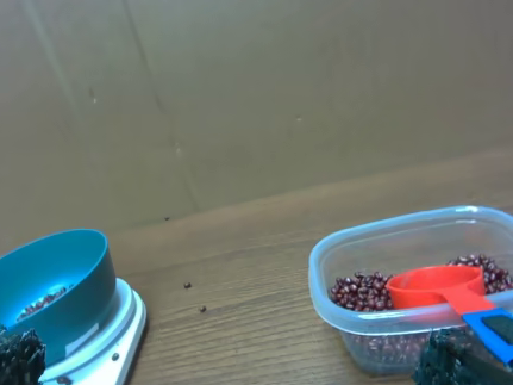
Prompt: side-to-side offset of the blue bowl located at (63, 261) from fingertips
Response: Left by 20.0 centimeters

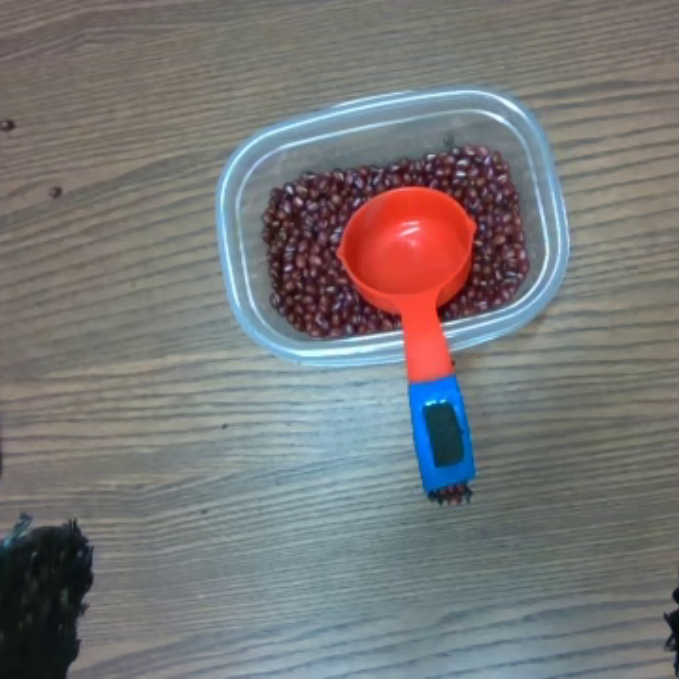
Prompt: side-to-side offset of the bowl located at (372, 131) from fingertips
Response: Left by 1.1 centimeters

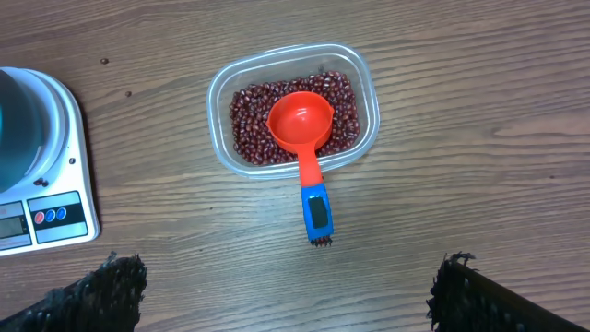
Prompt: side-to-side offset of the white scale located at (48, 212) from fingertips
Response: Left by 29.4 centimeters

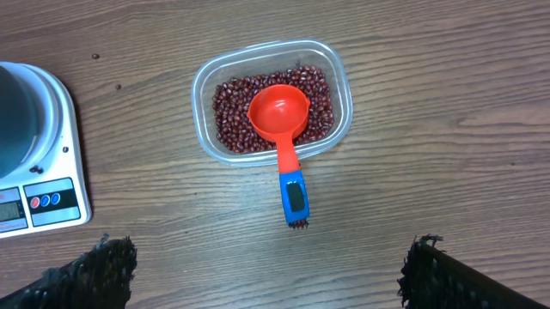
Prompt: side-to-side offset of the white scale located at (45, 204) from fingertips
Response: Left by 29.4 centimeters

